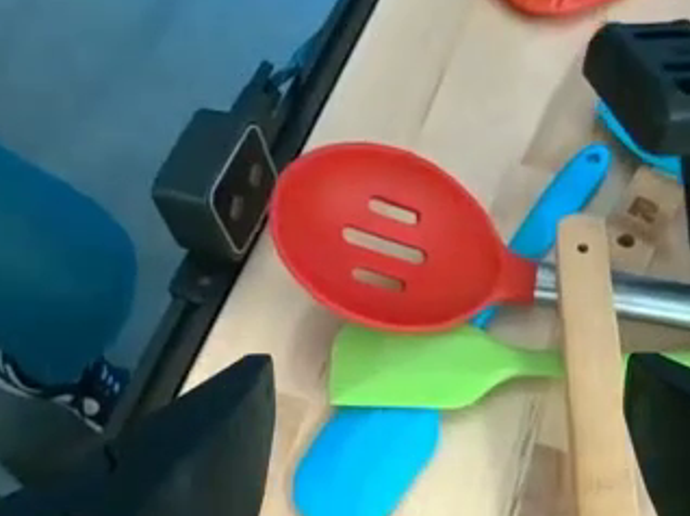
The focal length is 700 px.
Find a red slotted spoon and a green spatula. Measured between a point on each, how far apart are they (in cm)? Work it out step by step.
Red slotted spoon: at (382, 259), depth ≈ 28.2 cm
Green spatula: at (426, 371), depth ≈ 27.3 cm
Difference across the image ≈ 4.7 cm
Depth difference = 28.2 - 27.3 = 0.9 cm
Distance = √(difference across the image² + depth difference²) = √(4.7² + 0.9²) = 4.8 cm
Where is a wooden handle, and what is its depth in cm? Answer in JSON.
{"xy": [589, 434], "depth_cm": 25.1}
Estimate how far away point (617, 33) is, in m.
0.237
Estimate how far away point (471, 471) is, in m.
0.266
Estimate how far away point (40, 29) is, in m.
1.608
